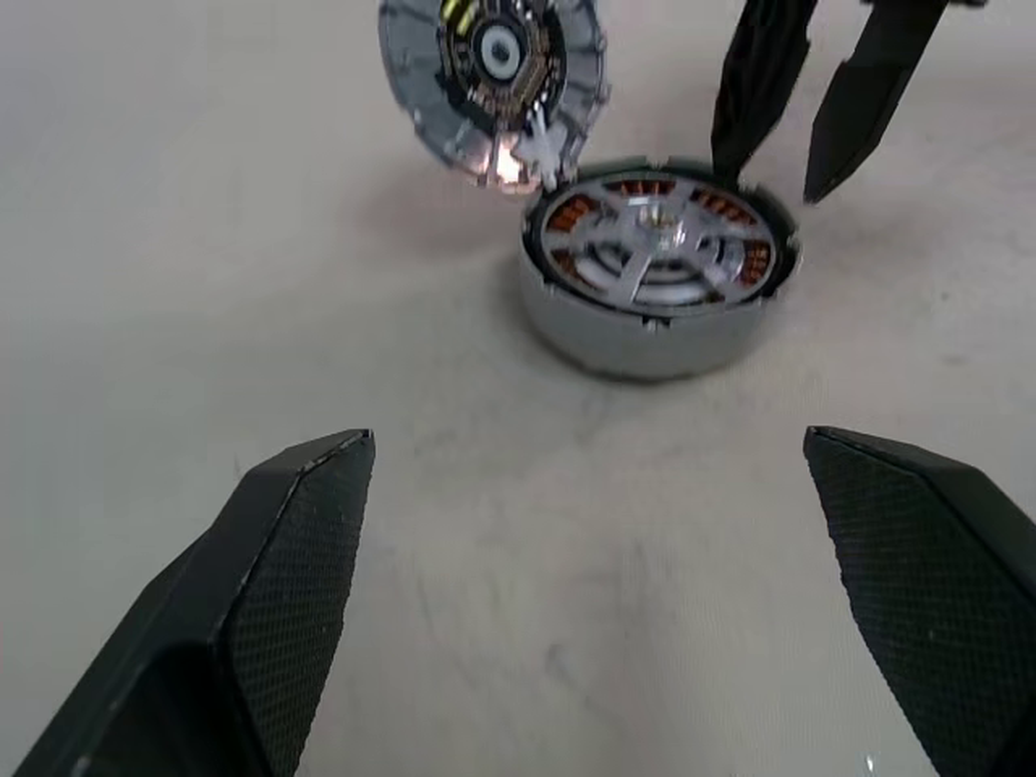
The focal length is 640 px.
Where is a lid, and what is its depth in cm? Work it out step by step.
Location: (497, 80)
Edges: (395, 97), (606, 97)
Size in the image = 606 - 395 = 211 px
True size: about 7.3 cm
Distance = focal length * true size / size in the image = 640 * 7.3 / 211 = 22.1 cm
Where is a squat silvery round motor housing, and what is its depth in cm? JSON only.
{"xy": [656, 266], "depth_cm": 20.8}
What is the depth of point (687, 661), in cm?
14.6
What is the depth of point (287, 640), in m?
0.068
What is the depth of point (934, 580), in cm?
7.1
